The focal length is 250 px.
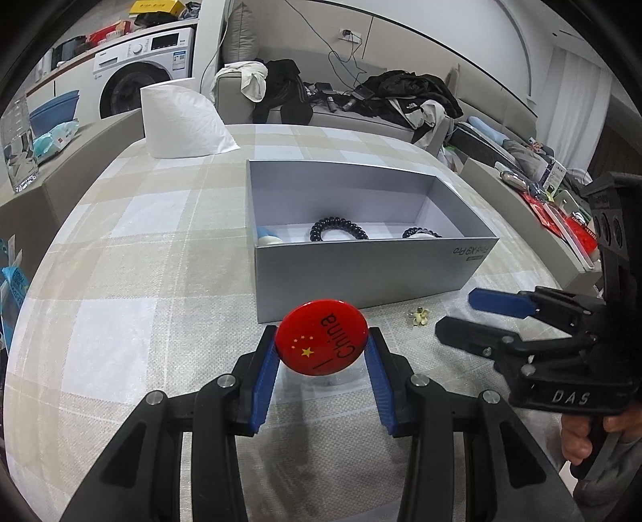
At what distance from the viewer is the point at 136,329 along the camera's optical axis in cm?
12.3

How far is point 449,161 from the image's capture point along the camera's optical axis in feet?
4.705

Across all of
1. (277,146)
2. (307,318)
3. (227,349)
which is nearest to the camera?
(307,318)

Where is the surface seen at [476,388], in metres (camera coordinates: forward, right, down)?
(0.137, 0.112, 0.082)

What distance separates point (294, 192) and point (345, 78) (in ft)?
5.340

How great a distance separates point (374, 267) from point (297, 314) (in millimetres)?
58

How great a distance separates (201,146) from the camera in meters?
0.291

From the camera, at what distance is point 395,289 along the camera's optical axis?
0.536ft

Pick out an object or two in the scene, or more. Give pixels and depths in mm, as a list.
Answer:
- grey box (361, 281): 144 mm
- checked tabletop (120, 289): 138 mm
- red badge (321, 337): 104 mm

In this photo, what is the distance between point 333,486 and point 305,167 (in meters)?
0.207

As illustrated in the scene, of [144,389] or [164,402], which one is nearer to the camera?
[164,402]

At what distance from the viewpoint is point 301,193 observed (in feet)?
0.632

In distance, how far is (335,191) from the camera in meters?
0.197

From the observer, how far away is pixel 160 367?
0.113 meters

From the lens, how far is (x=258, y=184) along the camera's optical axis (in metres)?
0.178

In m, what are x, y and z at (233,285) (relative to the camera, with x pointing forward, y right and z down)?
(0.163, -0.060, 0.008)

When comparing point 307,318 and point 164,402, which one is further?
point 307,318

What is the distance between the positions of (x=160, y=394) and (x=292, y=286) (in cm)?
8.4
